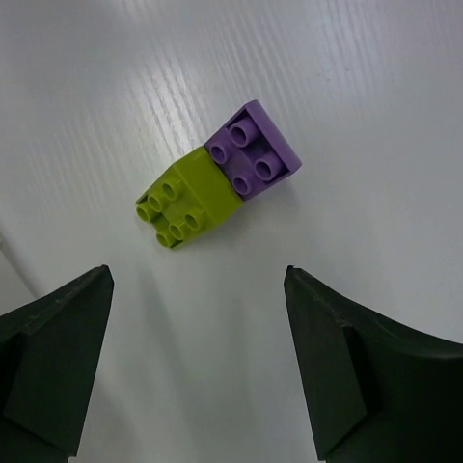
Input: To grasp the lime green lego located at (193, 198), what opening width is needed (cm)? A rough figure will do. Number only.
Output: 3
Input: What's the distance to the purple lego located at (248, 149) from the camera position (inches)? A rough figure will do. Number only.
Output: 6
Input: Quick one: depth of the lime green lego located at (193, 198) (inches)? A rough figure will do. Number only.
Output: 6
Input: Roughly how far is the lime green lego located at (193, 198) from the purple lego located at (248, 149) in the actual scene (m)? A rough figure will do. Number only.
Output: 0.03
